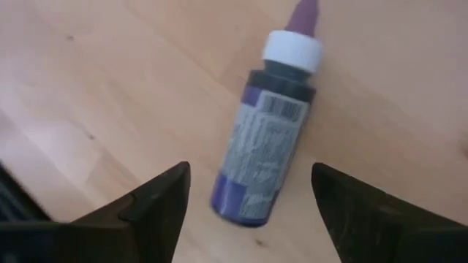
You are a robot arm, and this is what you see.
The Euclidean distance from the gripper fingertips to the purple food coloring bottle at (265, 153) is 0.9 centimeters.
